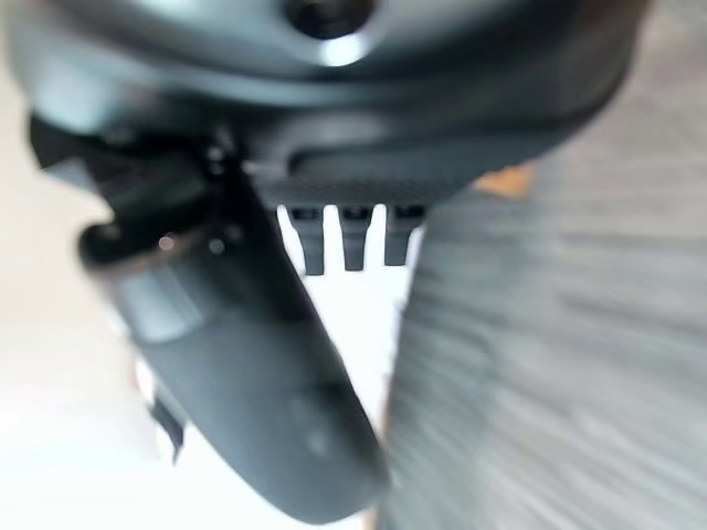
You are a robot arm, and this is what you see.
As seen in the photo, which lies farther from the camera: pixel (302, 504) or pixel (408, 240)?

pixel (408, 240)

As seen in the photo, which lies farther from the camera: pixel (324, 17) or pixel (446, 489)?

pixel (446, 489)

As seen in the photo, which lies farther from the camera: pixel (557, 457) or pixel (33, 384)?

pixel (33, 384)

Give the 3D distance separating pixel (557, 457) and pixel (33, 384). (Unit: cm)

151.8

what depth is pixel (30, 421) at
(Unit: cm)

106.6

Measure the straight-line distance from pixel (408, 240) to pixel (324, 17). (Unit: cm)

9.0

